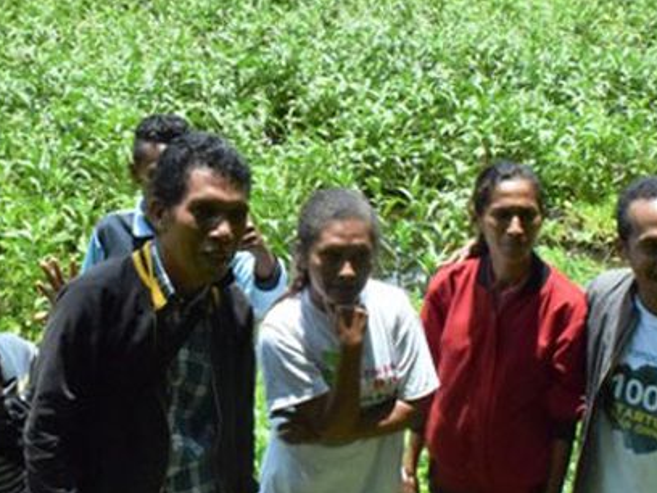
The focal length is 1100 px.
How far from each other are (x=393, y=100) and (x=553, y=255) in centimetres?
240

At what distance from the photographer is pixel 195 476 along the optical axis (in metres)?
2.46

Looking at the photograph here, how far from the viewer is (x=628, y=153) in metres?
7.98

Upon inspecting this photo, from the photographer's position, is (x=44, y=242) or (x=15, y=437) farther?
(x=44, y=242)

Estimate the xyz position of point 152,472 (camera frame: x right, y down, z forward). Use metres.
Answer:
(-0.38, 0.48, 2.36)

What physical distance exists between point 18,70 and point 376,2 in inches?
171

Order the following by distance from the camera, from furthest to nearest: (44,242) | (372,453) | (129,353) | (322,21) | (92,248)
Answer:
(322,21) → (44,242) → (92,248) → (372,453) → (129,353)

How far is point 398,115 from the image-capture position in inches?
320

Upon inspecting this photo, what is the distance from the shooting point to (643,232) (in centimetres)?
281

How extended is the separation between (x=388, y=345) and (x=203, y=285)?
2.25 feet

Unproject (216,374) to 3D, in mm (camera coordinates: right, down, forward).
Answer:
(-251, 287, 2473)

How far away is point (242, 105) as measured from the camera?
26.8ft

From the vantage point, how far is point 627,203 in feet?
9.48

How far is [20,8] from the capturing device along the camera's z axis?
10.9 m

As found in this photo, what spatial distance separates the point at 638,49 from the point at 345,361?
9073mm

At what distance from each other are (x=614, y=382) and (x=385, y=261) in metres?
3.74

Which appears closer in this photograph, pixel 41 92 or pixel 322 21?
pixel 41 92

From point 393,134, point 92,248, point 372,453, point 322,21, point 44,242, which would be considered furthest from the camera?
point 322,21

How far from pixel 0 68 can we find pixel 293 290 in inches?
255

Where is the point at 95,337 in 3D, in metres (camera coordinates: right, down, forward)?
(-0.48, 0.19, 2.28)

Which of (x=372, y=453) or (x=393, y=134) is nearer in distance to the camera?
(x=372, y=453)

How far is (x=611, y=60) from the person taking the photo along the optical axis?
970 centimetres

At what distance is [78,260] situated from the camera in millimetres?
5867
